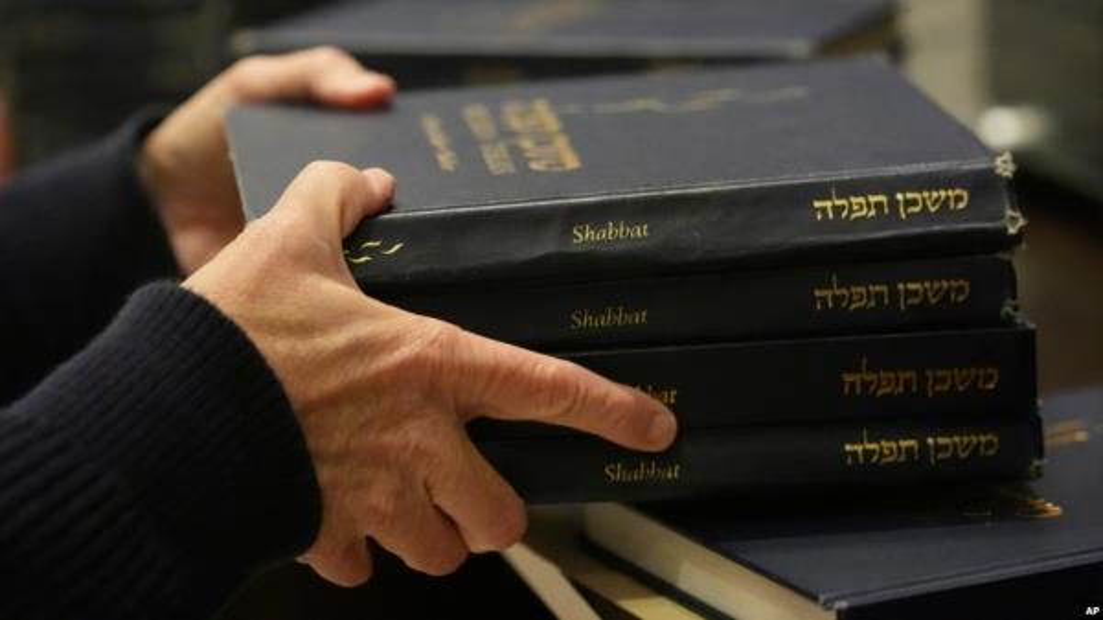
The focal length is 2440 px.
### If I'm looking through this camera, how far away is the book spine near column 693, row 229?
about 71.4cm

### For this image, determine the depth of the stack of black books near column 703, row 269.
about 71.7cm

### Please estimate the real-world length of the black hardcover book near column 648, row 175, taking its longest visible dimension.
about 23.0cm

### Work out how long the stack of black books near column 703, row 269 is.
about 24.6cm

